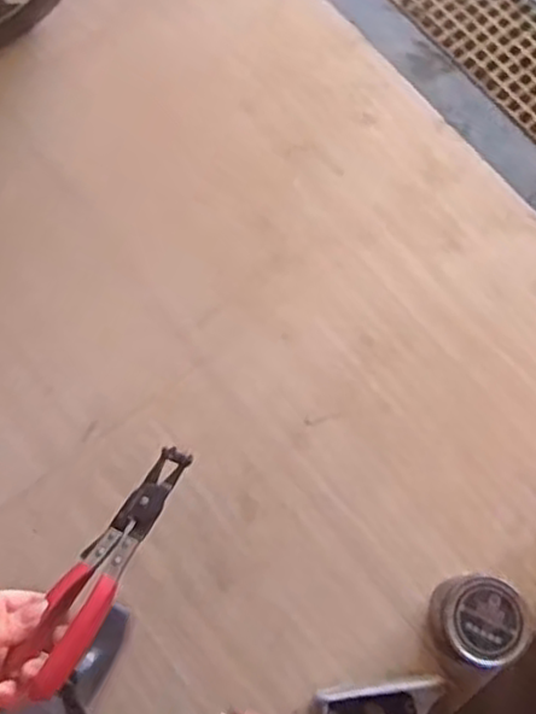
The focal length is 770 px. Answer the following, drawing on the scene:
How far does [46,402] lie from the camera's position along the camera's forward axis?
142.4 centimetres

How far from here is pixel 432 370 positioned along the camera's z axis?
1537 millimetres

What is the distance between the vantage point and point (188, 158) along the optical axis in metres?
1.638

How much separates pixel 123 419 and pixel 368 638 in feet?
1.929

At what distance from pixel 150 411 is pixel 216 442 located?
14.1 centimetres

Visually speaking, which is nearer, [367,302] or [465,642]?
[465,642]

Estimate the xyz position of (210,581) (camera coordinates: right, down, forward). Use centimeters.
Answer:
(-9.9, 39.0, 134.5)

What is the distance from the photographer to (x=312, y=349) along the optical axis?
1.511 m

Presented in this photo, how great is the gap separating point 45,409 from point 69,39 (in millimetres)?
850

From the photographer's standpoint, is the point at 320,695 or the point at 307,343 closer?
the point at 320,695

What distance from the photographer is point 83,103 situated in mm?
1647

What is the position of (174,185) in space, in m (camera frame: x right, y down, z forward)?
(-0.196, -0.360, 1.611)

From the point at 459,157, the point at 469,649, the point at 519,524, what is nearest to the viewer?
the point at 469,649

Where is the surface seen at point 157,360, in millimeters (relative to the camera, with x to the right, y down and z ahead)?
(-213, 6, 1490)

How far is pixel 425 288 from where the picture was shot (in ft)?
5.221

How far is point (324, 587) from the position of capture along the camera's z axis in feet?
4.488

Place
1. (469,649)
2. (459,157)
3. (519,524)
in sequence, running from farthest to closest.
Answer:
1. (459,157)
2. (519,524)
3. (469,649)

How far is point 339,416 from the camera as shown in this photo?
1454 mm

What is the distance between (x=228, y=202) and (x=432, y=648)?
94.9cm

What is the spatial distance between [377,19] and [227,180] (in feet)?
1.764

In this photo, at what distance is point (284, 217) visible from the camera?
1.629 meters

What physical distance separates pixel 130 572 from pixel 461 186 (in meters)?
1.036

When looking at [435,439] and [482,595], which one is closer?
[482,595]
